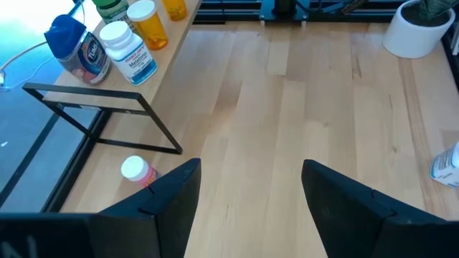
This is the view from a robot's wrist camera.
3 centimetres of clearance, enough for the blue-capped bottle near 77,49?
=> No
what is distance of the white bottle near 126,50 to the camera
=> Around 31.0 centimetres
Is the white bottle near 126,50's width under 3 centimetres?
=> No
